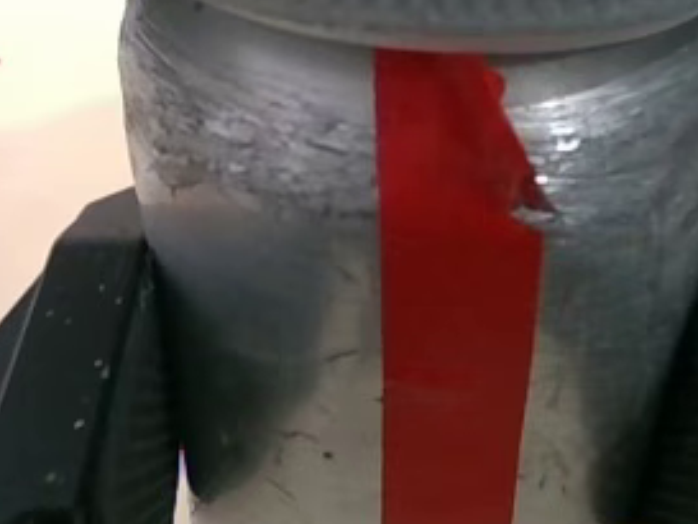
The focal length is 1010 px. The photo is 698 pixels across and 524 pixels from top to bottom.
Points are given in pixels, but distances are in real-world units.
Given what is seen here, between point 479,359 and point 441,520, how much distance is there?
1.5cm

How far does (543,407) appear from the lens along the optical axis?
6.9cm

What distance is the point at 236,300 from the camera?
0.225 ft

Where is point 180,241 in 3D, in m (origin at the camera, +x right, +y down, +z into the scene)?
(-0.012, -0.002, 0.070)

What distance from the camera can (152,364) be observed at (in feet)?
0.246

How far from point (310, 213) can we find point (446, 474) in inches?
0.88

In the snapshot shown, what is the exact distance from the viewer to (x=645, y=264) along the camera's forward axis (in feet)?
0.214

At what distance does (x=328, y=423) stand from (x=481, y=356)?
1.2 centimetres

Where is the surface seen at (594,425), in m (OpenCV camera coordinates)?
(0.017, 0.011, 0.073)

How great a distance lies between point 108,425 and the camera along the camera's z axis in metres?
0.064

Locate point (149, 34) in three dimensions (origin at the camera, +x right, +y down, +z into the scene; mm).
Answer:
(-13, -15, 65)

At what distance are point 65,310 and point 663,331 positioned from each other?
0.136ft

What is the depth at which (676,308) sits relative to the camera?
7.1cm

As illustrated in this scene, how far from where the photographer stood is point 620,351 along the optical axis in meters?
0.069

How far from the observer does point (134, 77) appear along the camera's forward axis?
0.223 ft

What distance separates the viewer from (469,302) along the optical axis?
0.064 meters
